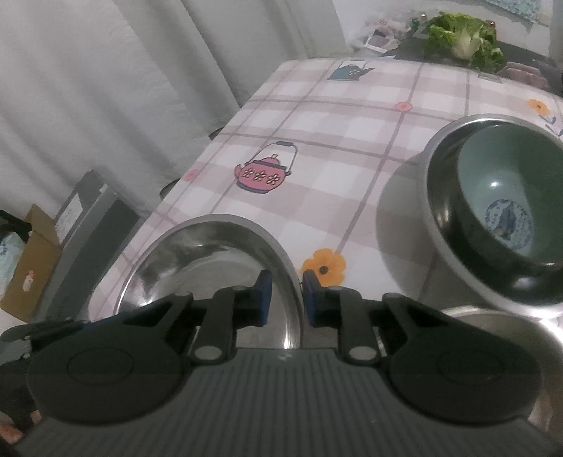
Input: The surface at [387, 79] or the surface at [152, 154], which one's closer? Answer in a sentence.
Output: Weighing the surface at [152, 154] against the surface at [387, 79] for camera distance, the nearer is the surface at [387, 79].
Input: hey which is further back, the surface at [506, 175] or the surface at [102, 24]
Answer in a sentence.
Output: Between the surface at [506, 175] and the surface at [102, 24], the greater distance from the camera belongs to the surface at [102, 24].
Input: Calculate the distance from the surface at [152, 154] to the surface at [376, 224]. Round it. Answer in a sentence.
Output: Taking depth into account, the surface at [152, 154] and the surface at [376, 224] are 45 in apart.
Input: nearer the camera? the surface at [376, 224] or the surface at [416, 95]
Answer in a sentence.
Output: Of the surface at [376, 224] and the surface at [416, 95], the one in front from the camera's view is the surface at [376, 224].
